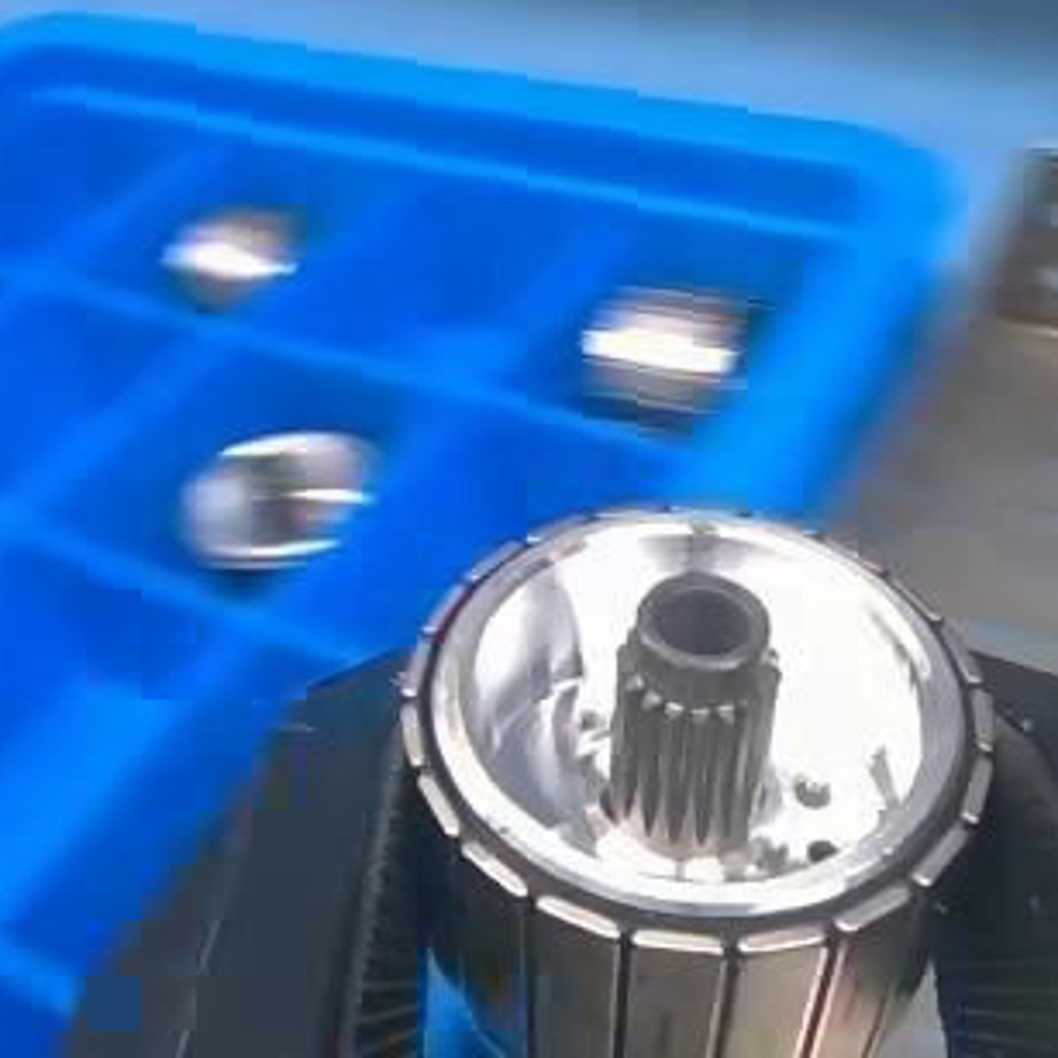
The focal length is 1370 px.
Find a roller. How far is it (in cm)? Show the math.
Location: (680, 801)
Edge pixels: (422, 815), (973, 815)
Apparent size = 973 - 422 = 551 px
Real size ≈ 3.1 cm
Distance from the camera = focal length * real size / apparent size = 1370 * 3.1 / 551 = 7.7 cm
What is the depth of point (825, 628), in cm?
8.5
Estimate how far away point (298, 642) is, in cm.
21.2
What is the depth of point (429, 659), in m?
0.082
